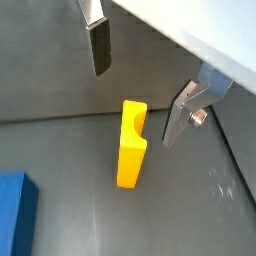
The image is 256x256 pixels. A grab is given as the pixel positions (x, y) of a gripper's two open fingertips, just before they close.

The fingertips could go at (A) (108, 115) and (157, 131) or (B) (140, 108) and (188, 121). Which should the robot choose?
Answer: A

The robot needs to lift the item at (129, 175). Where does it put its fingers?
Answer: [[119, 108], [144, 181]]

